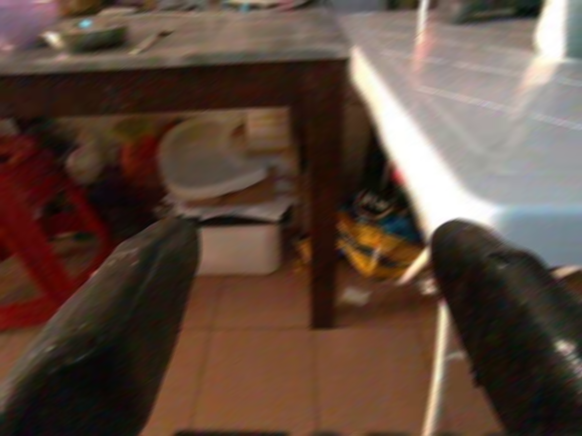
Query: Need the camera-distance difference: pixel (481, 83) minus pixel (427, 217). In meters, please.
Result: ~0.122 metres
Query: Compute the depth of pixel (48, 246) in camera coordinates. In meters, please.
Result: ~0.881 metres
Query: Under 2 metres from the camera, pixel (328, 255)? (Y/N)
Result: Y
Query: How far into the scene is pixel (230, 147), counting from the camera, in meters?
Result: ~1.140 metres
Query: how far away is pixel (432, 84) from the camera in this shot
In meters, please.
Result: ~0.349 metres
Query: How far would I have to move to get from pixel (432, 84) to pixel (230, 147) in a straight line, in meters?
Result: ~0.860 metres
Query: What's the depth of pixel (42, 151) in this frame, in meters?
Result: ~0.896 metres
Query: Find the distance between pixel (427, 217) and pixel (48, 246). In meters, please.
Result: ~0.938 metres
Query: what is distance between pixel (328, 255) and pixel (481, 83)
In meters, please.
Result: ~0.522 metres
